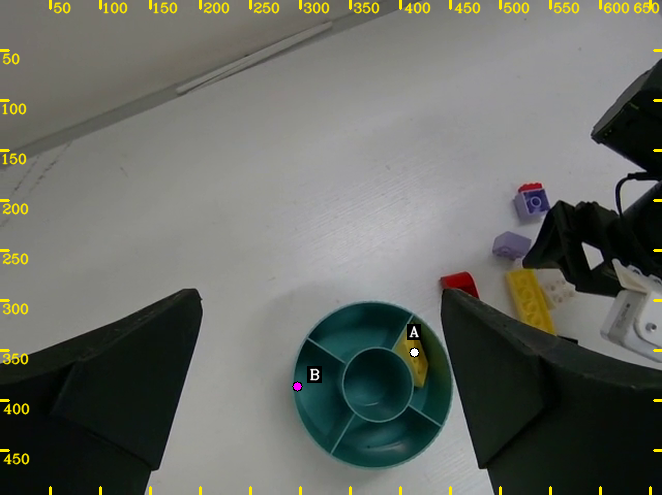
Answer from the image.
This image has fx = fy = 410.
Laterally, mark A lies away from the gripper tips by 9cm to the right.
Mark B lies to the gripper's left.
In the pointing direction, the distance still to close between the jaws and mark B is 6cm.
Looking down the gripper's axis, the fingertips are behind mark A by 10cm.
